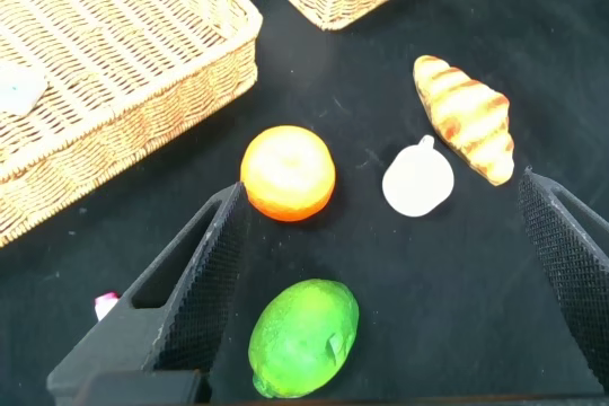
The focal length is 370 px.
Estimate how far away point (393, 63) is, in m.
0.41
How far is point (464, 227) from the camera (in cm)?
34.4
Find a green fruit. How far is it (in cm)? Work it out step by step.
Pixel: (305, 331)
Edge pixels: (250, 338), (354, 338)
Apparent size = 354 - 250 = 104 px
Physical size ≈ 6.6 cm
Distance = focal length × physical size / apparent size = 370 × 6.6 / 104 = 23.5 cm
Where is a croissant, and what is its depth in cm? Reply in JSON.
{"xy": [467, 108], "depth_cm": 34.8}
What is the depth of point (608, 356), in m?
0.08
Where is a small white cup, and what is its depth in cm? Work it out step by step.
Pixel: (417, 185)
Edge pixels: (386, 199), (447, 161)
Apparent size = √((447 - 386)² + (199 - 161)²) = 72 px
Physical size ≈ 6.2 cm
Distance = focal length × physical size / apparent size = 370 × 6.2 / 72 = 31.9 cm
